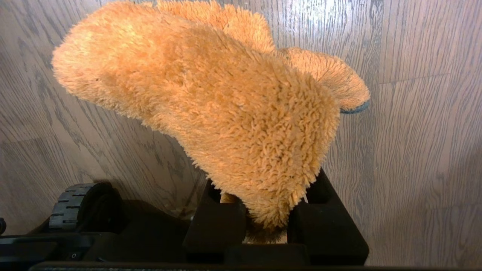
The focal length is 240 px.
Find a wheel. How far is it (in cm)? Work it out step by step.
Pixel: (87, 208)
Opposite edges: (54, 206), (121, 206)
Span in pixels = 121 - 54 = 67 px
Real span ≈ 12.9 cm
Depth = focal length * real span / span in pixels = 240 * 12.9 / 67 = 46.2 cm
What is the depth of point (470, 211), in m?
0.568
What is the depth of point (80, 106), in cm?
46.5
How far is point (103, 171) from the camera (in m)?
0.521
